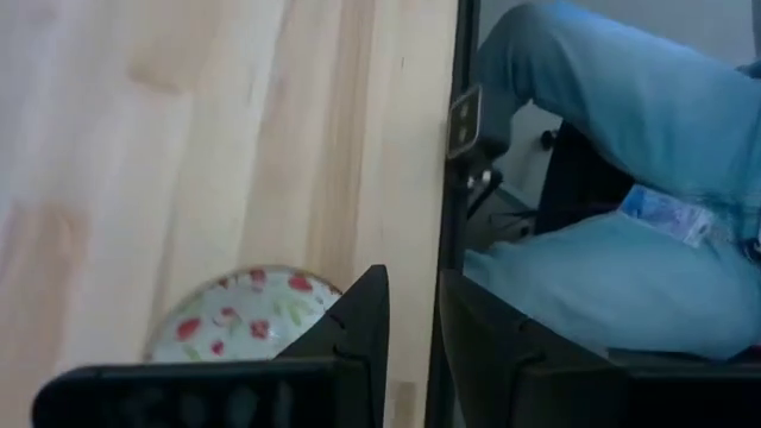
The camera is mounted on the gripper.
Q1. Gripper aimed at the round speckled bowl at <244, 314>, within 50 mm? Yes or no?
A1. no

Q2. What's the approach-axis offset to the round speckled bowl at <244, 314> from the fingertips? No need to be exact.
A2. 115 mm

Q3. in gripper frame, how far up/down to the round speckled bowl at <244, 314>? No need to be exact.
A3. 88 mm down

